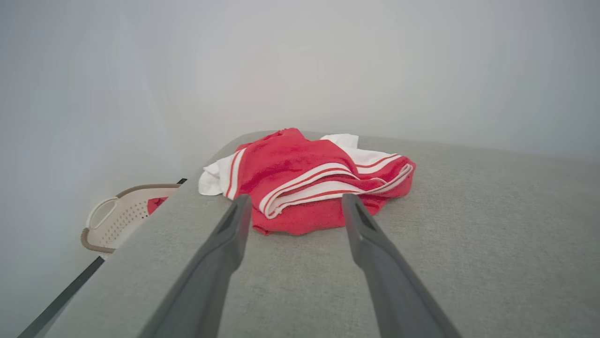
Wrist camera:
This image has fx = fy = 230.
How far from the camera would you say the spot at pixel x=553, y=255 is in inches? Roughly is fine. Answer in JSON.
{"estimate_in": 8}
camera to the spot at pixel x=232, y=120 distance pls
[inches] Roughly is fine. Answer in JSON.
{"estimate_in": 29}
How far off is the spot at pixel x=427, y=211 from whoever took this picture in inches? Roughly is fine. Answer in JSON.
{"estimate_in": 10}
